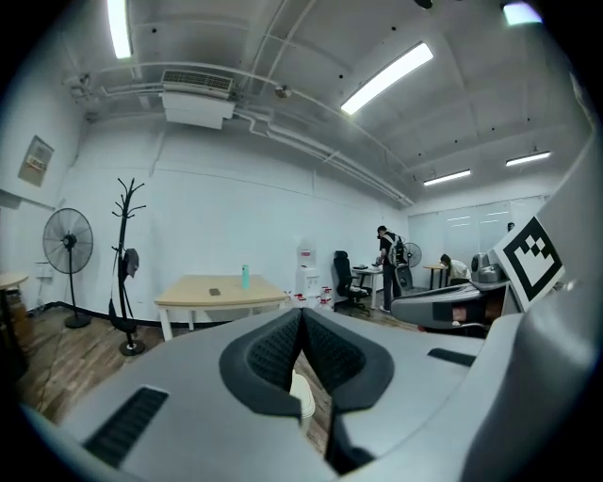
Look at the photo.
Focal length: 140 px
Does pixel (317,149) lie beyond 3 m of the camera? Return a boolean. false
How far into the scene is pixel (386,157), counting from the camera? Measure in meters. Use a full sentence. Pixel (386,157) sits 3.90 m from the camera.
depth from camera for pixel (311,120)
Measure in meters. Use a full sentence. From the viewpoint of this photo, pixel (311,120) is 2.25 m away.
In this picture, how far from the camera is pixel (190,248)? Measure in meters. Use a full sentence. Relative to the camera, pixel (190,248) sits at a depth of 1.73 m.
